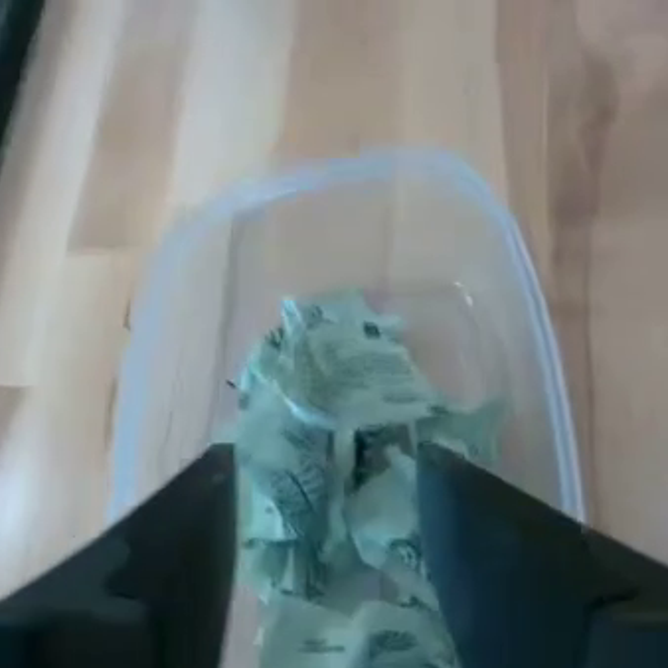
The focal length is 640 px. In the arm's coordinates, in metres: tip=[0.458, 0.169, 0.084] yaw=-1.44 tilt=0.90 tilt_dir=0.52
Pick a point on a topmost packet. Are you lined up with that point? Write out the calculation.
Topmost packet: pixel (313, 493)
Going straight down, the gripper lands at: (396, 522)
Error right in the picture ≈ -0.017 m
Error up in the picture ≈ 0.007 m
Picture right, in the arm's axes = (cos(yaw), sin(yaw)) = (cos(-1.44), sin(-1.44)) = (0.130, -0.991)
Picture up, in the arm's axes = (-sin(yaw), cos(yaw)) = (0.991, 0.130)
Move = error right × picture right + error up × picture up = -0.017 × (0.130, -0.991) + 0.007 × (0.991, 0.130) = (0.005, 0.018) m
Target = tip + move = (0.458, 0.169) + (0.005, 0.018) = (0.463, 0.187) m
Length of the move = √(0.005² + 0.018²) = 0.019 m
Lined up (within 0.02 m)? 0.019 < 0.02, so yes
